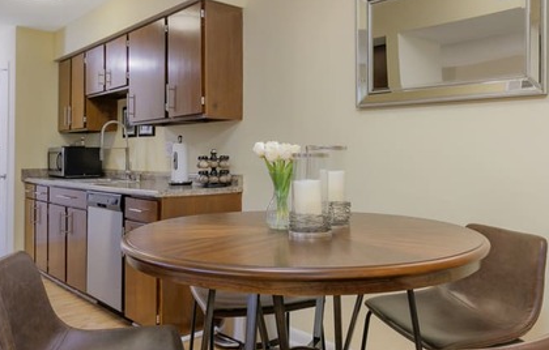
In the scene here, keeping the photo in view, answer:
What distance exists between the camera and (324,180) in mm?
1458

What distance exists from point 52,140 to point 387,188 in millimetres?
3821

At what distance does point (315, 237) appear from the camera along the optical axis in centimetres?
134

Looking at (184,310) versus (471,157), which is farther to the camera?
(184,310)

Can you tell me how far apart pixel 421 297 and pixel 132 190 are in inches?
73.4

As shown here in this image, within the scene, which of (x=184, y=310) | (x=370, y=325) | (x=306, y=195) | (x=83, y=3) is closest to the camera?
(x=306, y=195)

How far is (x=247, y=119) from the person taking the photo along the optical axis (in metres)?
3.18

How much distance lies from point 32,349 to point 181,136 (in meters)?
2.65

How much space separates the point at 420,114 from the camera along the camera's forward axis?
2.27 meters

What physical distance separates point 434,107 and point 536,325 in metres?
1.00

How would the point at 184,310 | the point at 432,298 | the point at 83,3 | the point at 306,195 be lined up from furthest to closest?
the point at 83,3 > the point at 184,310 > the point at 432,298 > the point at 306,195

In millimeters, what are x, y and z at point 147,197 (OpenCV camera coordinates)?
(-727, 134, 2852)

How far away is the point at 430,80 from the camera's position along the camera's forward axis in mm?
2207

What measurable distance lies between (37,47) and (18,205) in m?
1.52

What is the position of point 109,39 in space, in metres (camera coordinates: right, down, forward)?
(-1.32, -1.07, 4.07)

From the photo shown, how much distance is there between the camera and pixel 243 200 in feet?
10.4

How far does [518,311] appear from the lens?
160cm

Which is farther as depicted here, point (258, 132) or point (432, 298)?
point (258, 132)

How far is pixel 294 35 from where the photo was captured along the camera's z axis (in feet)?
9.44

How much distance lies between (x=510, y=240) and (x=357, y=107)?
1.06 metres

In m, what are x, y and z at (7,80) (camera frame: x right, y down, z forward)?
(-2.61, -0.92, 4.99)

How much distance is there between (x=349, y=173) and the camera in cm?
256
